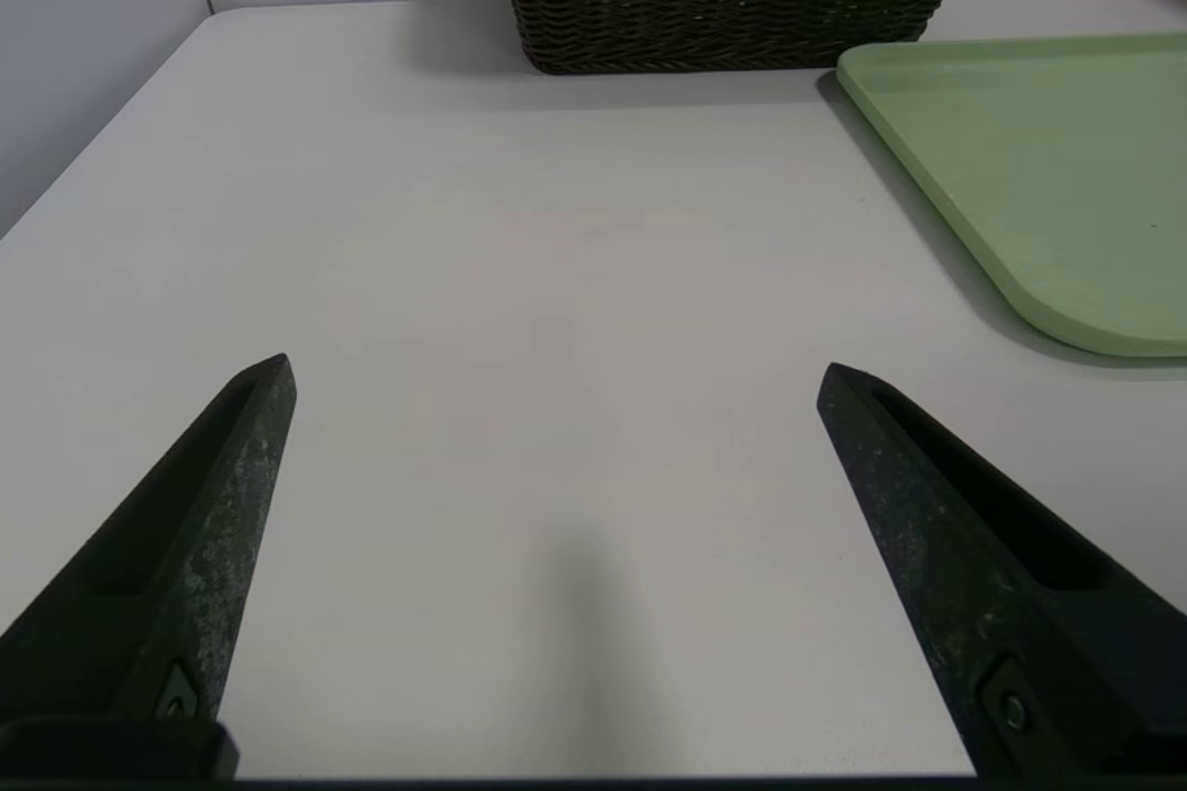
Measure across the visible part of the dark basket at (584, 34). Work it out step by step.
Physical size ≈ 23.0 cm
Opposite edges: (521, 36), (917, 36)
Size in the image = 917 - 521 = 396 px
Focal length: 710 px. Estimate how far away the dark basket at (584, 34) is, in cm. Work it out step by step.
Distance = focal length · physical size / size in the image = 710 · 23.0 / 396 = 41.2 cm
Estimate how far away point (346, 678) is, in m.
0.174
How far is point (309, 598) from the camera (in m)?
0.189
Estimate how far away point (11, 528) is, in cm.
20.9
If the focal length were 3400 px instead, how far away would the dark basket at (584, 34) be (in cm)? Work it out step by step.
Distance = focal length · physical size / size in the image = 3400 · 23.0 / 396 = 197.5 cm
